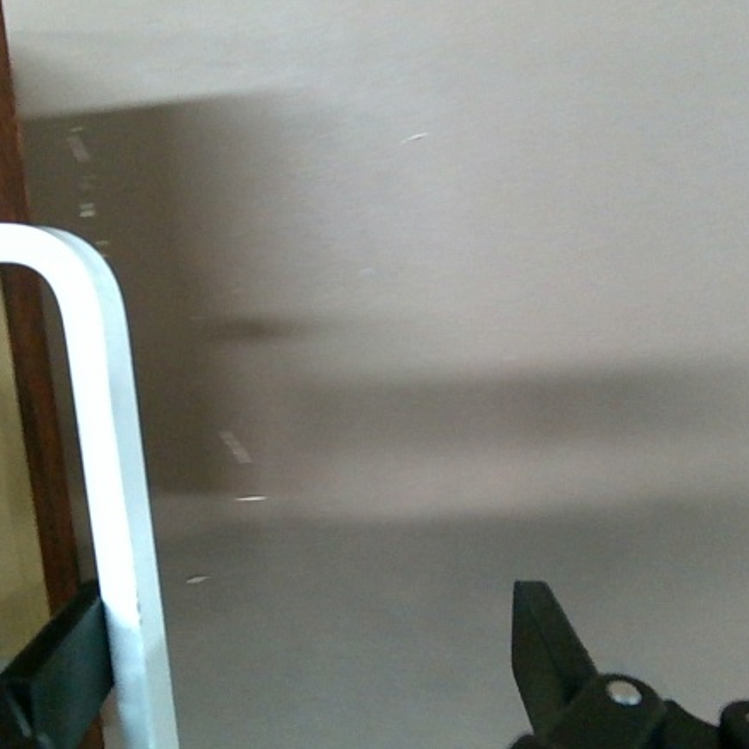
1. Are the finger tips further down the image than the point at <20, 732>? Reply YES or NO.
NO
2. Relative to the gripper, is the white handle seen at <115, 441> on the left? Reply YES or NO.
YES
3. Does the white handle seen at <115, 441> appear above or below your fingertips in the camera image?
above
